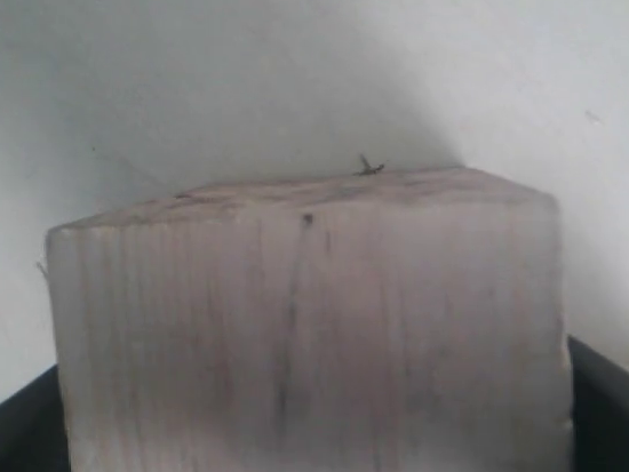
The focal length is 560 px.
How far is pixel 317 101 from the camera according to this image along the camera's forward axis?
0.162 meters

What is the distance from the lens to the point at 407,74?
15.7 centimetres

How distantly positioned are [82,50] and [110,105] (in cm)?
1.8

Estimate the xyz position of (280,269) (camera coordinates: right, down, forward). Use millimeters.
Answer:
(-5, 5, 85)

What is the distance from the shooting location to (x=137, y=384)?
3.55 inches

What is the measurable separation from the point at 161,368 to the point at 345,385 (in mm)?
29

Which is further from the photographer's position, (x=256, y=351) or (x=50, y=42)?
(x=50, y=42)

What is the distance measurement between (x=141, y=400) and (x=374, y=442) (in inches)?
1.46

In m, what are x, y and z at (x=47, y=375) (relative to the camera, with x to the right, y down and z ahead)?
(-0.047, 0.024, 0.100)

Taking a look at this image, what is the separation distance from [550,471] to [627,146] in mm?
101

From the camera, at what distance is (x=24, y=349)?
18.7cm

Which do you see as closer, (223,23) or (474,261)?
(474,261)

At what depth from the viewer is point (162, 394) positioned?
0.090m

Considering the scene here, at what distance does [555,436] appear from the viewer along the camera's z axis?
0.283ft

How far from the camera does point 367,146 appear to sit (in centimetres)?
16.2

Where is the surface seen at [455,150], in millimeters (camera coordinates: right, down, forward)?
(40, -24, 159)

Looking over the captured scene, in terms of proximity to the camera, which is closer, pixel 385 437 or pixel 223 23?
pixel 385 437

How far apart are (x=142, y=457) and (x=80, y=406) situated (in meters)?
0.013

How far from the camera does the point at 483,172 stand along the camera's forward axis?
0.507 ft

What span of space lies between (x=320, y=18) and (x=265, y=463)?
0.390ft

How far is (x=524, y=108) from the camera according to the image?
0.155 meters
